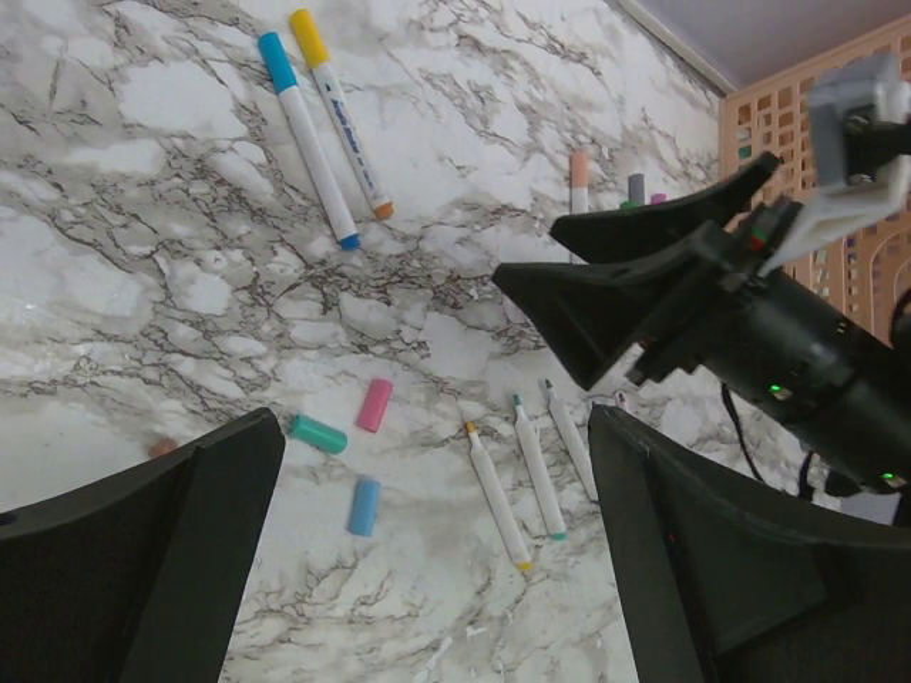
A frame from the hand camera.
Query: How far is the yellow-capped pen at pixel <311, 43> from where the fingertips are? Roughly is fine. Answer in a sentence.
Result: The distance from the fingertips to the yellow-capped pen at pixel <311, 43> is 27 centimetres.
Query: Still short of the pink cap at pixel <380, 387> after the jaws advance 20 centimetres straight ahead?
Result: no
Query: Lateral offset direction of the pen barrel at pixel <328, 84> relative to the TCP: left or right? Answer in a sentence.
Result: To line up with the pen barrel at pixel <328, 84>, the gripper must shift left.
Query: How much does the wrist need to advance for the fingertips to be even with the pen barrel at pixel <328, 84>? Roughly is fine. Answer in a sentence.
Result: For the fingertips to be even with the pen barrel at pixel <328, 84>, the arm must advance 24 centimetres.
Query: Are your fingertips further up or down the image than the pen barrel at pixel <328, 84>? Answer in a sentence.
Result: In the image, the fingertips appear further down.
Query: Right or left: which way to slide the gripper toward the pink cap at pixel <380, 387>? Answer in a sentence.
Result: Relative to the gripper, the pink cap at pixel <380, 387> is on the left.
